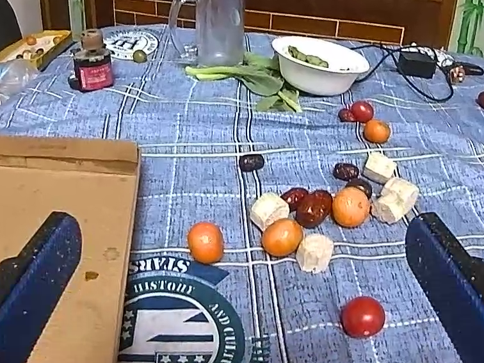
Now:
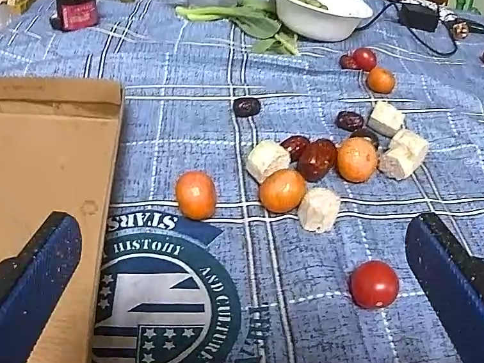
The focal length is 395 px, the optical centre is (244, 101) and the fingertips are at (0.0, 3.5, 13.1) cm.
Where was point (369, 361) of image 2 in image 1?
out of view
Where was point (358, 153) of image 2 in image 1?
[351, 202]
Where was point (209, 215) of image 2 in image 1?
[218, 259]
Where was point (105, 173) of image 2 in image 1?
[125, 223]
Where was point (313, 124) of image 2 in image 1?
[312, 176]
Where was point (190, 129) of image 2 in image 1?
[200, 183]
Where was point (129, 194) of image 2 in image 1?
[147, 242]
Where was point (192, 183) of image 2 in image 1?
[202, 232]
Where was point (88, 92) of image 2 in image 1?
[107, 151]
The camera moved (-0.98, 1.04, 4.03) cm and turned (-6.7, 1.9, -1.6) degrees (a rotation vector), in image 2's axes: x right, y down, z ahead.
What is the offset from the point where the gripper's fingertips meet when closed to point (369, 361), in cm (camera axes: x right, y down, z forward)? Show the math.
In image 1: out of view, so can't triangulate
Estimated depth ≈ 17.8 cm
Right of the camera ≈ 7.0 cm
Down from the camera ≈ 14.6 cm
From the fingertips = (right, down, depth) − fingertips = (7.0, 14.6, 17.8) − (0.0, 3.5, 13.1) = (7.0, 11.1, 4.7) cm
Would closing now pinch that exact spot? no
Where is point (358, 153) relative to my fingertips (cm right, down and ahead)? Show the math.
In image 1: (351, 202)
Lens distortion: small
Without the rotation = (351, 202) rotated by (6.7, -1.9, 1.6) degrees = (333, 156)
Shift in x = 333 − 358 = -25 px
Pixels from centre = 333 − 244 = 89 px
Depth = (focal length × move right − pixels from centre × move ahead) / shift = (395 × (-0.98) − 89 × 4.03) / (-25) = (-387.1 − 358.67) / (-25) = -745.77 / (-25) = 29.8 cm
Right of the camera ≈ 9.0 cm
Down from the camera ≈ 4.1 cm
From the fingertips = (right, down, depth) − fingertips = (9.0, 4.1, 29.8) − (0.0, 3.5, 13.1) = (9.0, 0.6, 16.7) cm
Would closing now pinch that exact spot? no
